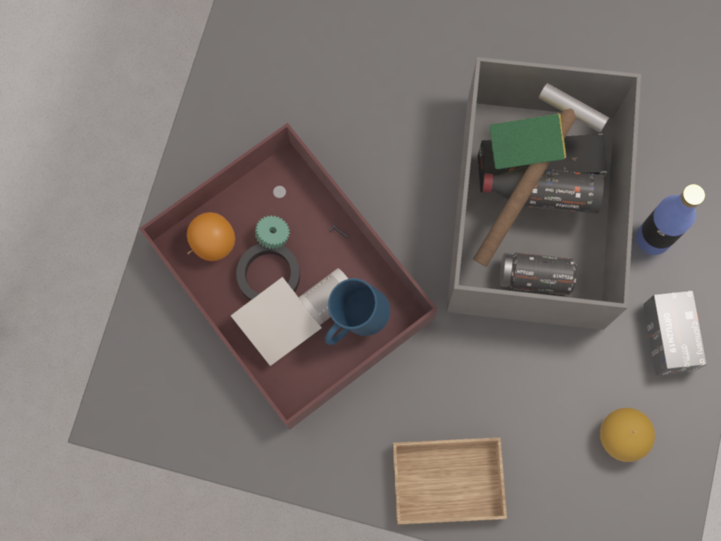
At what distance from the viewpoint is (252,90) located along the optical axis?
187.0 cm

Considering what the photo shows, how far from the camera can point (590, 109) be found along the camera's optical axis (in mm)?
1660

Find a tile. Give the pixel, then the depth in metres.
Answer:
(276, 321), 1.707 metres

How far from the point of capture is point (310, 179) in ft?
5.989

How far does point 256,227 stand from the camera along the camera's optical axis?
1760 mm

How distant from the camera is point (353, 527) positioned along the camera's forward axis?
257.6cm

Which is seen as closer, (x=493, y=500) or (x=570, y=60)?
(x=493, y=500)

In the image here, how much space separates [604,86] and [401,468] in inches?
27.46

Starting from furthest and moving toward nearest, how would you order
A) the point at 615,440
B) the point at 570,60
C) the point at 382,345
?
the point at 570,60 > the point at 382,345 > the point at 615,440

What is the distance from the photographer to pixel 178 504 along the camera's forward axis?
8.509ft

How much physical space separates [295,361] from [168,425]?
229mm

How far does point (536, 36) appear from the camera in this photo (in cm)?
189.0

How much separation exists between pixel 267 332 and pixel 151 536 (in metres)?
1.082

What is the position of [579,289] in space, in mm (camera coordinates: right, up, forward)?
(363, -32, 1774)

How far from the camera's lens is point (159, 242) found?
5.907 ft

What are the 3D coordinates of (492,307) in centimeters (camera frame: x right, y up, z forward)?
(21.0, -5.9, 169.6)

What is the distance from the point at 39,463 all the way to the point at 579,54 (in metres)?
1.628

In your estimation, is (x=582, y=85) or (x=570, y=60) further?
(x=570, y=60)
